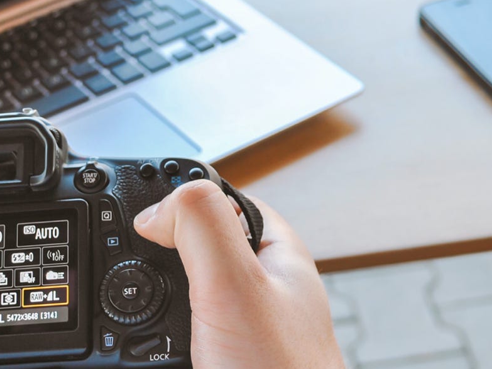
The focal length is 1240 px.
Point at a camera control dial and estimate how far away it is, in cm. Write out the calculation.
Position in the image: (131, 292)
Opposite edges: (103, 311), (160, 273)
Apparent size = sqrt((160 - 103)**2 + (311 - 273)**2) = 69 px
Real size ~ 2.8 cm
Distance = focal length * real size / apparent size = 1240 * 2.8 / 69 = 50.3 cm
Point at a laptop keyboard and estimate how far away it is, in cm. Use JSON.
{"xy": [4, 80], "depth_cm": 64.3}
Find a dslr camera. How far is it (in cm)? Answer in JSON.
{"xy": [26, 275], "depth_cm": 51.5}
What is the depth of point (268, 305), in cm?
49.4
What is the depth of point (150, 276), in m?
0.52
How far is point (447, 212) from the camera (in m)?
0.57
